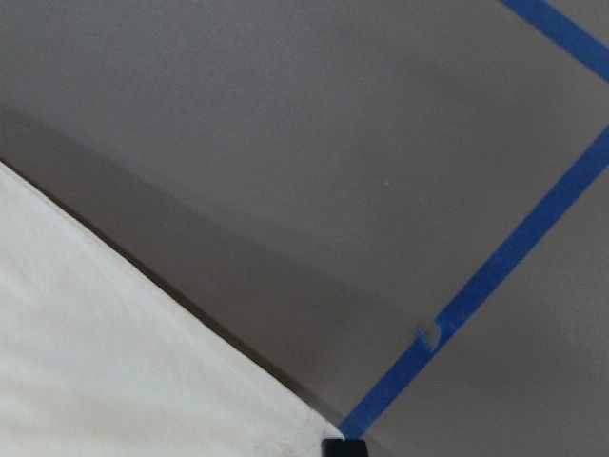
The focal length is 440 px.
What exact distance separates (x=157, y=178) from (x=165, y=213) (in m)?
0.016

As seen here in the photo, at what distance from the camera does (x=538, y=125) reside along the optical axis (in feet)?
0.567

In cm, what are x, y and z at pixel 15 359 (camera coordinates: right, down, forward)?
(-14.4, 6.6, 21.7)

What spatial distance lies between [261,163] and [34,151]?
112 millimetres

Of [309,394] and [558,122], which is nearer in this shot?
[558,122]

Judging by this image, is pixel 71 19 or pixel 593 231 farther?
pixel 71 19

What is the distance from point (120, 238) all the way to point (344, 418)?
0.130m

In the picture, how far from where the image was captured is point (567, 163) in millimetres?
172

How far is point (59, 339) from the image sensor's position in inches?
8.35

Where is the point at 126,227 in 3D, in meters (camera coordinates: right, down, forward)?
(-0.083, 0.000, 0.204)

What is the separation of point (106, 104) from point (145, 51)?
0.098 feet

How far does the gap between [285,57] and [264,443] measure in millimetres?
164

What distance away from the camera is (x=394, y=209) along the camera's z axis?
0.184 meters

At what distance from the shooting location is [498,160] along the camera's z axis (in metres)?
0.176

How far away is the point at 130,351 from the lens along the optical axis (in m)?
0.205

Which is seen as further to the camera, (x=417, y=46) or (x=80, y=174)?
(x=80, y=174)

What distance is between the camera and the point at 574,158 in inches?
6.75

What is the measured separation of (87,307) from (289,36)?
15.5 centimetres

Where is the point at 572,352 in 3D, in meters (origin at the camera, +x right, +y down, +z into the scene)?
(0.106, 0.050, 0.175)

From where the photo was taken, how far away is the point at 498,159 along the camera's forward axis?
0.176 m

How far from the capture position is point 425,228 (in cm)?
18.2
